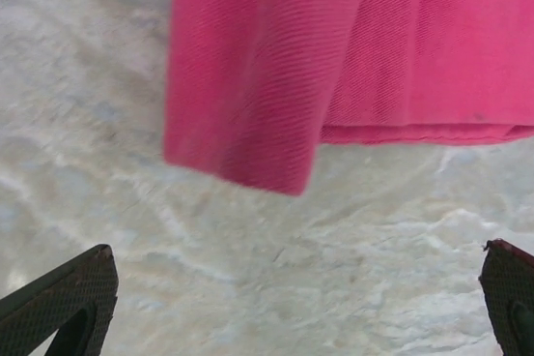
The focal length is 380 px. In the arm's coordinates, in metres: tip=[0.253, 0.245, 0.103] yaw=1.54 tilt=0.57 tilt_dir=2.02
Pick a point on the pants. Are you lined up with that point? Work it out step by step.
Pants: at (413, 8)
Going straight down, the gripper lands at: (193, 163)
Error right in the picture ≈ 0.122 m
Error up in the picture ≈ 0.075 m
Picture right, in the arm's axes = (cos(yaw), sin(yaw)) = (cos(1.54), sin(1.54)) = (0.031, 1.000)
Picture up, in the arm's axes = (-sin(yaw), cos(yaw)) = (-1.000, 0.031)
Move = error right × picture right + error up × picture up = 0.122 × (0.031, 1.000) + 0.075 × (-1.000, 0.031) = (-0.071, 0.124) m
New position = tip + move = (0.253, 0.245) + (-0.071, 0.124) = (0.182, 0.369) m
Length of the move = √((-0.071)² + 0.124²) = 0.143 m
Lined up (within 0.02 m)? 0.143 ≥ 0.02, so no
